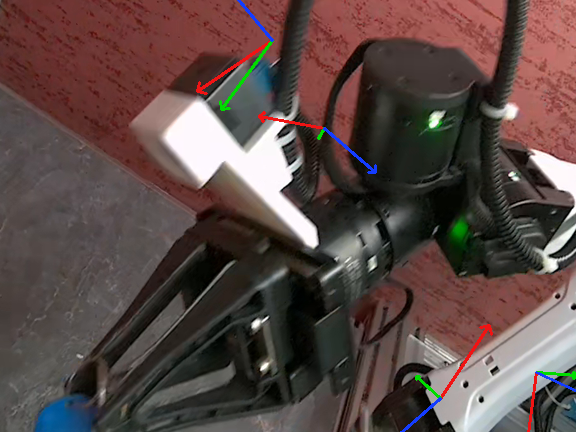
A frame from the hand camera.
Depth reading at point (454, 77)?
Roughly 26.6 centimetres
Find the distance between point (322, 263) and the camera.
Roughly 25.2 centimetres
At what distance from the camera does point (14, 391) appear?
Roughly 54.8 centimetres
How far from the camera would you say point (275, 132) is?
Roughly 24.4 centimetres
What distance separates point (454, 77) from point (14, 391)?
Roughly 47.1 centimetres
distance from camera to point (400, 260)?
Roughly 30.9 centimetres
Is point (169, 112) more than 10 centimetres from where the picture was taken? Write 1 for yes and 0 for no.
1
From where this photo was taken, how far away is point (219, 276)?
Roughly 25.6 centimetres
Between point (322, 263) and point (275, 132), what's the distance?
Roughly 5.8 centimetres
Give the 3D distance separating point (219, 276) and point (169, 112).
Roughly 7.1 centimetres
